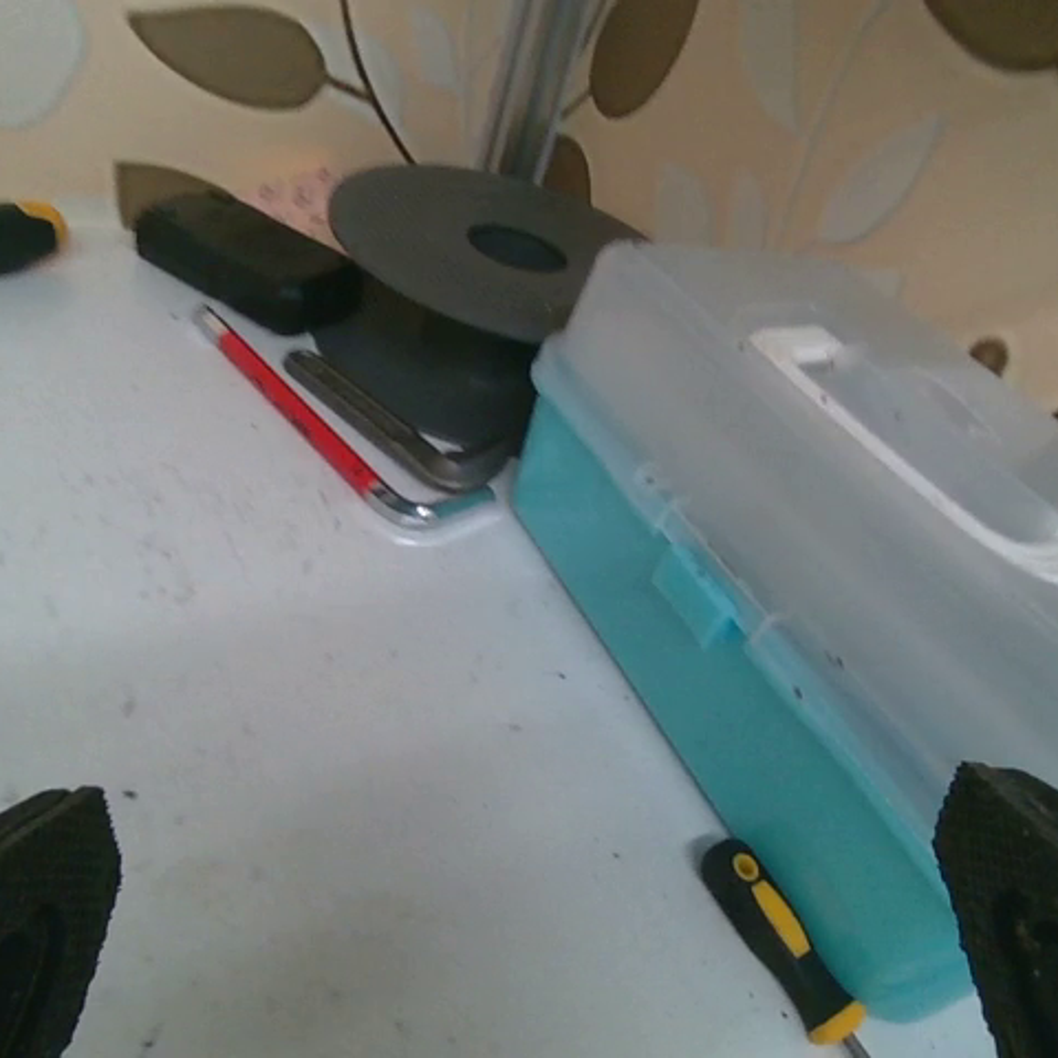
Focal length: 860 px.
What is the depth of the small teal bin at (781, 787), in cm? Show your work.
Actual span ≈ 24.3 cm
Opposite edges: (539, 401), (944, 1006)
Span in pixels = sqrt((944 - 539)^2 + (1006 - 401)^2) = 728 px
Distance = focal length * actual span / span in pixels = 860 * 24.3 / 728 = 28.7 cm
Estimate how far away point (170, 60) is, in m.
0.439
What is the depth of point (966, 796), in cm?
8.9
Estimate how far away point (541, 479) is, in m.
0.362
